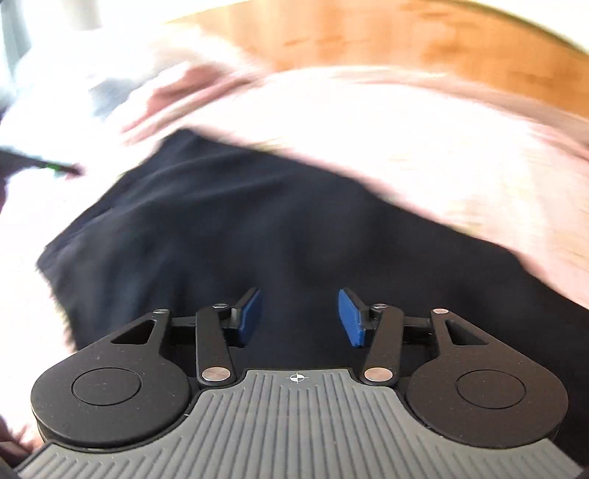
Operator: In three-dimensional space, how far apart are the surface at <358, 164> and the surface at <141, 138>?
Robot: 45.5 centimeters
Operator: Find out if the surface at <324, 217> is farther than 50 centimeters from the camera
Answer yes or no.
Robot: no
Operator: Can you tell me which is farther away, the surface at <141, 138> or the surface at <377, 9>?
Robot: the surface at <141, 138>
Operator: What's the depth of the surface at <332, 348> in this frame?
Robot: 20.8 centimeters
